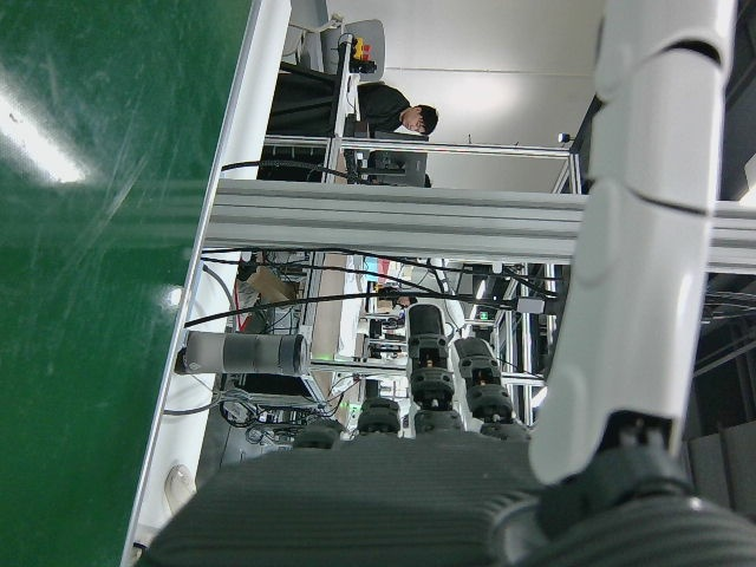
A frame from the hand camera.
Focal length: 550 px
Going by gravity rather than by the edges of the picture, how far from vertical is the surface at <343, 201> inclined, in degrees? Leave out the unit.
1
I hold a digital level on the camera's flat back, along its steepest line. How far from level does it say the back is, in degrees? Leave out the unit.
87
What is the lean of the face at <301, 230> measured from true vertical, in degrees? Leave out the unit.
0
